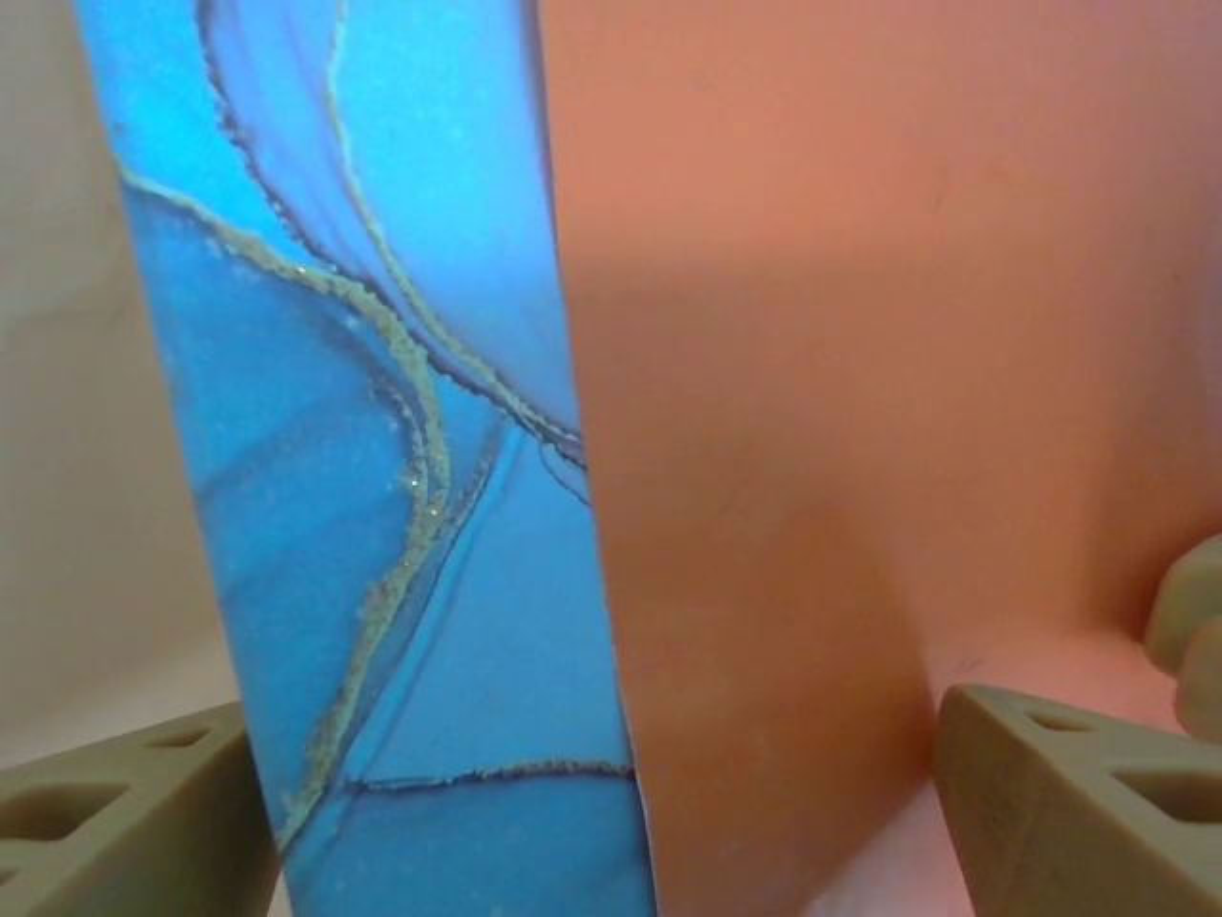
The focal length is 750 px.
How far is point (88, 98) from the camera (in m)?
0.109
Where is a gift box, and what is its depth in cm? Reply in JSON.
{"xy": [382, 476], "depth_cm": 6.1}
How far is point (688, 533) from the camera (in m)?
0.074
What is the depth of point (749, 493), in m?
0.077
